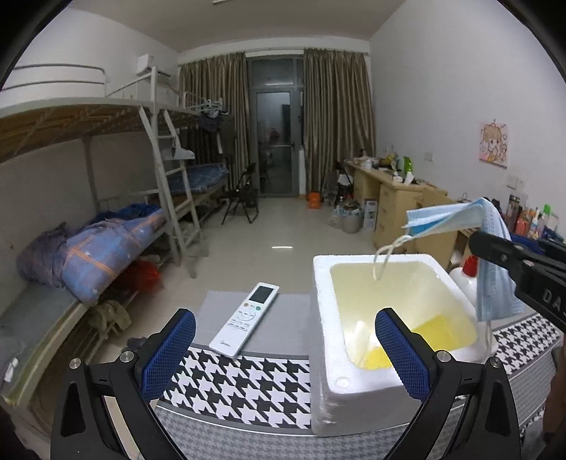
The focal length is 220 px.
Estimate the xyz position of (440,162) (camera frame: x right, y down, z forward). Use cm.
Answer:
(147.1, -78.7, 155.2)

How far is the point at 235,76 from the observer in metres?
2.722

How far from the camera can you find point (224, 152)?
3038 millimetres

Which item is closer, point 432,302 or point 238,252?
point 432,302

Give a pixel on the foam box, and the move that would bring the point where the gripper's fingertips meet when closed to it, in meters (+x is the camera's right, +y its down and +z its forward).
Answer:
(322, 318), offset (0.032, 0.027, 0.048)

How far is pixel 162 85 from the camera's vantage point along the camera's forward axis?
93.92 inches

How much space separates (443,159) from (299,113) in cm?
255.4

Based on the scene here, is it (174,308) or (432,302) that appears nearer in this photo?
(432,302)

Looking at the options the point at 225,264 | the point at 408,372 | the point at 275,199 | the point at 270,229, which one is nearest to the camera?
the point at 408,372

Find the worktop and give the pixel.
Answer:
[247, 385]

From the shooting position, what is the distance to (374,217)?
242.3 cm

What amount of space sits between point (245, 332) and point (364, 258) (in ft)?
0.725

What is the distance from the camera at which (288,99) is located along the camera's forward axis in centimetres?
310.8

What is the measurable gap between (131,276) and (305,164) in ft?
10.021

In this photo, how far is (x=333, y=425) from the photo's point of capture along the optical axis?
6.11 inches

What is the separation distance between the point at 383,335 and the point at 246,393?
247mm

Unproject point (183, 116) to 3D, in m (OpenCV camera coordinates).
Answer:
(-1.184, -1.520, 2.010)

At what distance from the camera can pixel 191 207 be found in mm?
1853

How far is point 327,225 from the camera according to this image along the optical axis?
2.725m
